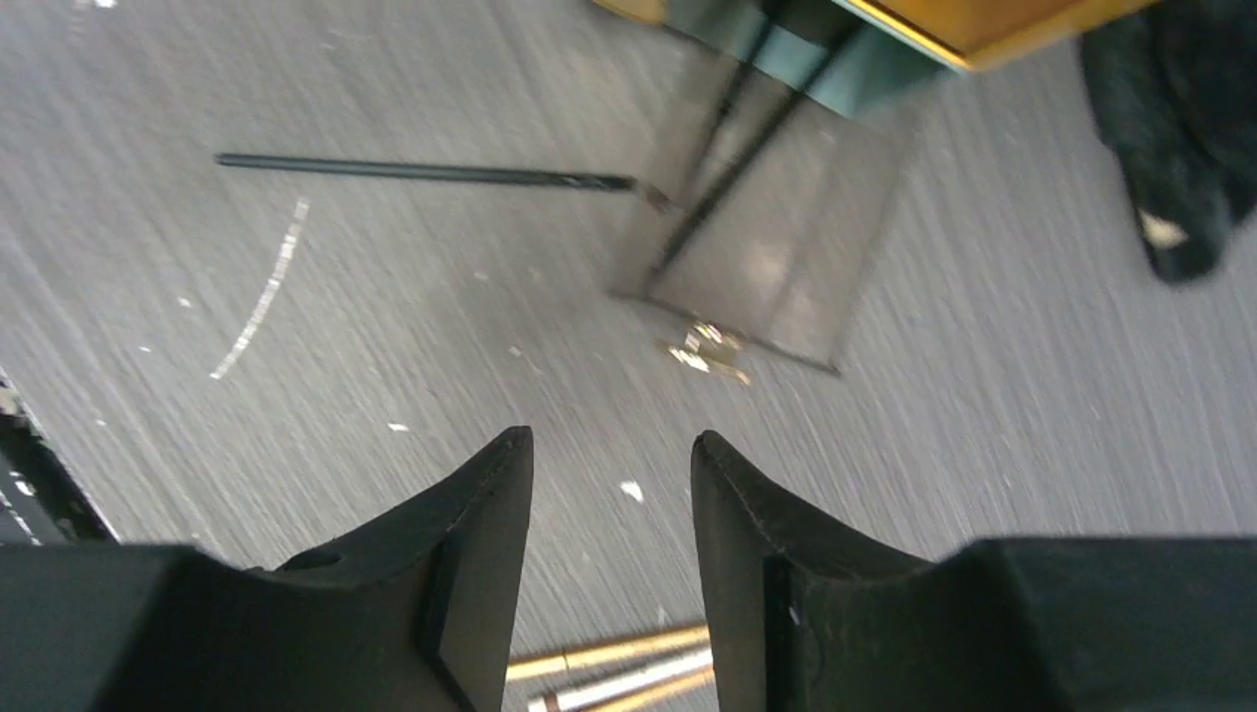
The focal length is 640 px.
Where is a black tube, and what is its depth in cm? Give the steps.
Position in the image: (417, 171)
Edges: (215, 159), (635, 184)
Apparent span = sqrt((635 - 215)^2 + (184 - 159)^2) = 421 px
Real span ≈ 16.4 cm
Distance = focal length * real span / apparent span = 640 * 16.4 / 421 = 24.9 cm
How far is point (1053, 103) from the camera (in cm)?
31.6
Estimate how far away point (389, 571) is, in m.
0.068
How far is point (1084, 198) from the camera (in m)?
0.327
